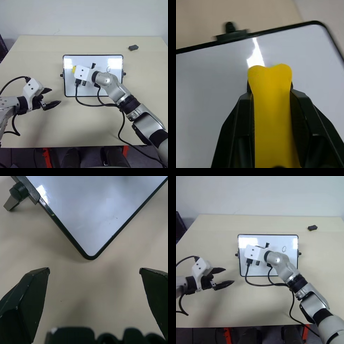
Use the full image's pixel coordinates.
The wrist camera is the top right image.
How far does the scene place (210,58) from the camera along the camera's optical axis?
0.12 meters

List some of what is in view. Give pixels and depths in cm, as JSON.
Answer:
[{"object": "yellow eraser", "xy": [270, 81], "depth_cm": 9.8}]

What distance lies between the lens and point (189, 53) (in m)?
0.12

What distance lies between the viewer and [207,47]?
0.13m

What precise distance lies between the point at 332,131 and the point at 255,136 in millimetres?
41

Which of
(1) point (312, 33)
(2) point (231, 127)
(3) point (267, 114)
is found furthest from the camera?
(1) point (312, 33)

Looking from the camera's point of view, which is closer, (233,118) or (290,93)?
(233,118)

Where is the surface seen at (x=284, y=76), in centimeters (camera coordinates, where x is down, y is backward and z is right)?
(-0.5, -9.9, 1.7)

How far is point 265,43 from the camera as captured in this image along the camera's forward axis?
0.438ft

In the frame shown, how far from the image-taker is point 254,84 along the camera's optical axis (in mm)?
98

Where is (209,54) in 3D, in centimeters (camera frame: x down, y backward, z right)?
(-2.6, -12.6, -4.5)

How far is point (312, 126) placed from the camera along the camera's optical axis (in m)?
0.07

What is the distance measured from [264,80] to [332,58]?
0.07m

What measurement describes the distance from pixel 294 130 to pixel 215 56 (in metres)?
0.09

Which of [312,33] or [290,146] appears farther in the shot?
[312,33]

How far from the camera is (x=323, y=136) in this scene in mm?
62

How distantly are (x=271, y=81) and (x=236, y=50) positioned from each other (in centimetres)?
5.2

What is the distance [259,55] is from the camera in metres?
0.13
